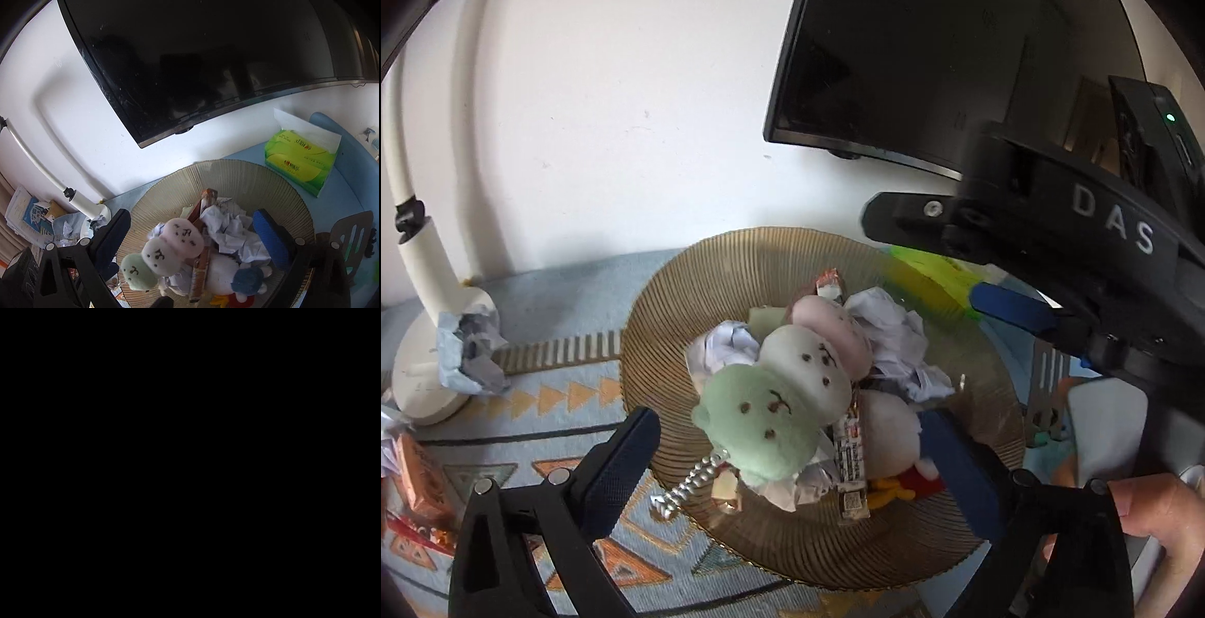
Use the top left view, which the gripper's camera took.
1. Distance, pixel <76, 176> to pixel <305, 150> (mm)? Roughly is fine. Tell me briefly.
Close to 623 millimetres.
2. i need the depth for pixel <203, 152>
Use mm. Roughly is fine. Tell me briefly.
349 millimetres, roughly.
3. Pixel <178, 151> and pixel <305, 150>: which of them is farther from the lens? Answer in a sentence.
Pixel <178, 151> is farther.
